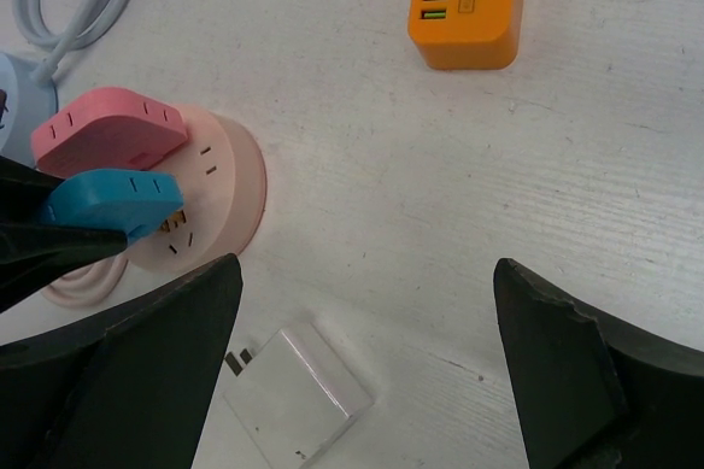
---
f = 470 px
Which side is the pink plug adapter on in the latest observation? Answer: left
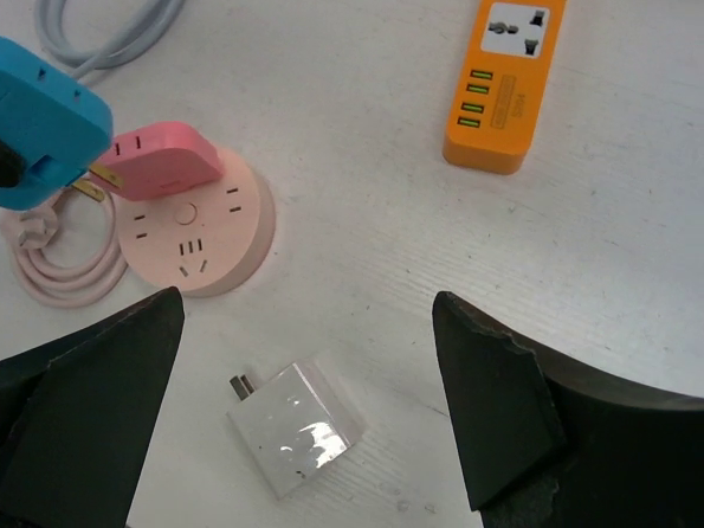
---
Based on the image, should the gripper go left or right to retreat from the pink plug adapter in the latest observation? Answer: right
